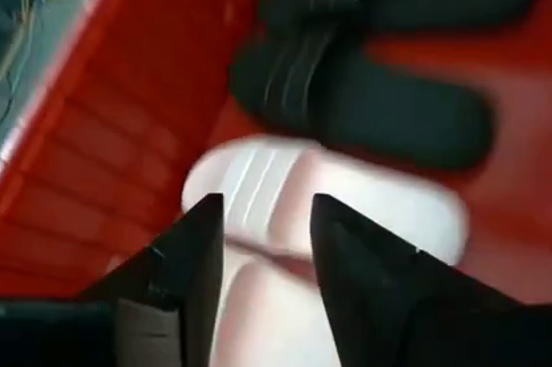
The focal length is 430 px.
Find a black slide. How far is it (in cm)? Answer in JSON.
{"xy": [347, 100], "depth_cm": 40.5}
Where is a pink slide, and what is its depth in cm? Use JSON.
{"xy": [268, 172], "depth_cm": 37.9}
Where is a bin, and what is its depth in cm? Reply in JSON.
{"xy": [134, 111], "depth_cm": 36.1}
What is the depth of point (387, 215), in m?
0.346
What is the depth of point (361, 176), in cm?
37.0
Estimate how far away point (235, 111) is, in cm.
48.4
